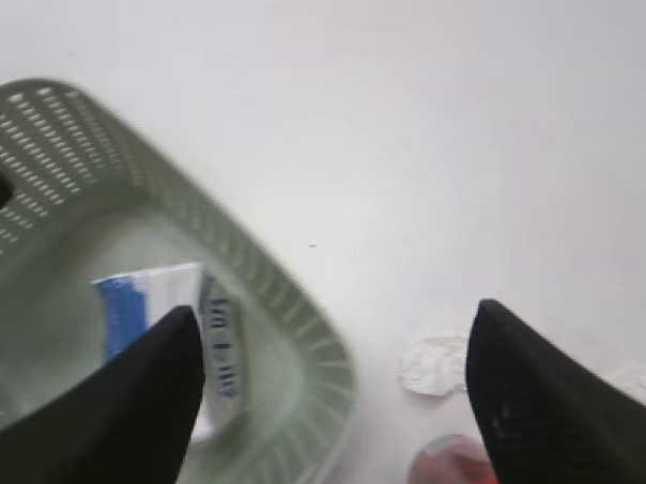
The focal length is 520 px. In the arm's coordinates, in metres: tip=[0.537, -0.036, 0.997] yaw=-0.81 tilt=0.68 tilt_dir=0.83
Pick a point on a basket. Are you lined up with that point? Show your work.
Basket: pixel (309, 353)
Where the gripper would land if it went straight down: (352, 361)
Error right in the image ≈ -0.027 m
Error up in the image ≈ 0.005 m
Image right, in the arm's axes = (cos(yaw), sin(yaw)) = (cos(-0.81), sin(-0.81)) = (0.689, -0.724)
Image up, in the arm's axes = (-sin(yaw), cos(yaw)) = (0.724, 0.689)
Move = error right · image right + error up · image up = -0.027 · (0.689, -0.724) + 0.005 · (0.724, 0.689) = (-0.015, 0.023) m
Goal = tip + move = (0.537, -0.036) + (-0.015, 0.023) = (0.522, -0.013) m
Length of the move = √((-0.015)² + 0.023²) = 0.027 m
Lined up (within 0.02 m)? 0.027 ≥ 0.02, so no
